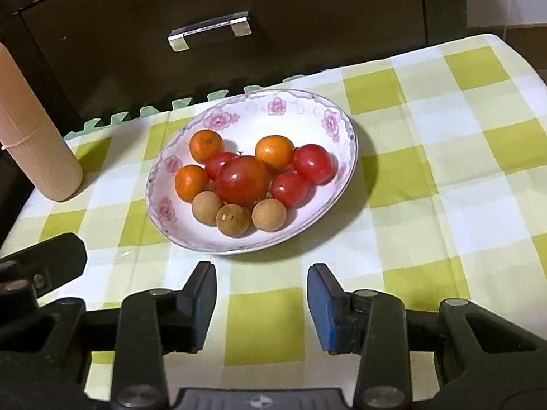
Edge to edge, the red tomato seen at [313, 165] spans 3.6 cm.
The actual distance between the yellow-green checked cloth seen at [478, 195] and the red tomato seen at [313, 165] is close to 12.9 cm.
